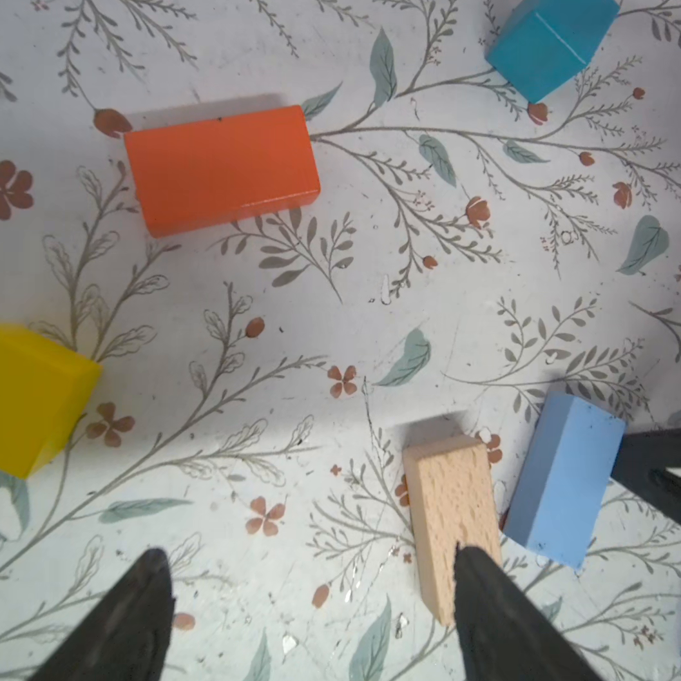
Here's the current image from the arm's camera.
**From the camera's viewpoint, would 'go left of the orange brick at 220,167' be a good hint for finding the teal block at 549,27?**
No.

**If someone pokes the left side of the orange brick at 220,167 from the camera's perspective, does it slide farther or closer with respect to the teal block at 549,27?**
Closer.

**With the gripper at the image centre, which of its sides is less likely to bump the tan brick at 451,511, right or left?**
Left.

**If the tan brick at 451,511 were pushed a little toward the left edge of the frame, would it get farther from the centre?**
No.

